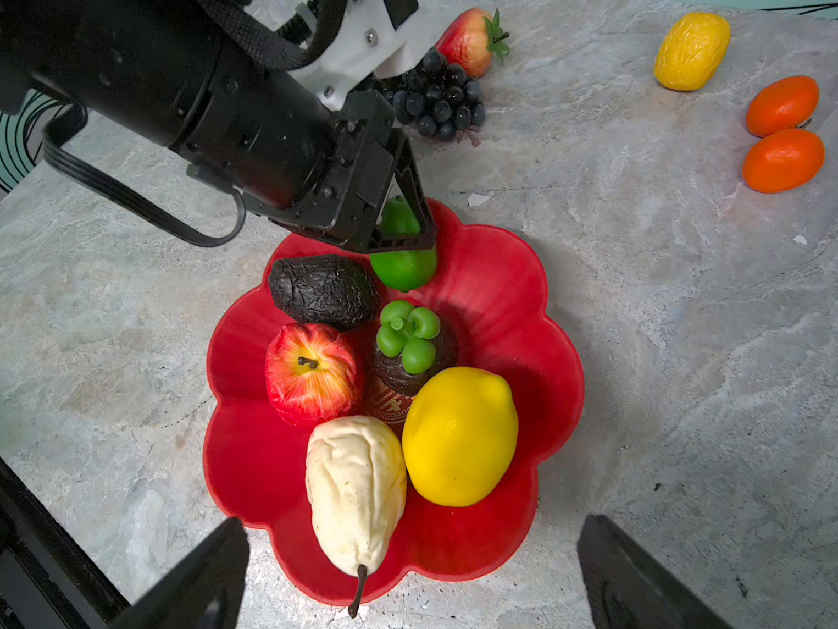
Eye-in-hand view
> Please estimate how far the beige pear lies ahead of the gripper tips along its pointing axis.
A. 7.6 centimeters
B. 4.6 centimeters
A
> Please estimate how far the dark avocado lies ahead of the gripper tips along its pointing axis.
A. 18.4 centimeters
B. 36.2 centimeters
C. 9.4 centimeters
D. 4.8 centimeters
A
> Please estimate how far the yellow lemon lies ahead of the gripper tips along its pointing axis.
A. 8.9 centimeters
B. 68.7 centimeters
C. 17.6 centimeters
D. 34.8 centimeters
A
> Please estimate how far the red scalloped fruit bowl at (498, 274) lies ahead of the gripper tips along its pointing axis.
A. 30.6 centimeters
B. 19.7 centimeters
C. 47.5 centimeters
B
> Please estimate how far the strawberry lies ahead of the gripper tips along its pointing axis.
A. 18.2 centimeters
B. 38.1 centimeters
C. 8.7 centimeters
B
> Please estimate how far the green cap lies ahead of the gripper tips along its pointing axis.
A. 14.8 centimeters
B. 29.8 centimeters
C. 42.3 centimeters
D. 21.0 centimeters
A
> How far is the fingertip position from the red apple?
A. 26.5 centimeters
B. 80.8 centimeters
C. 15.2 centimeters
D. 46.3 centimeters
C
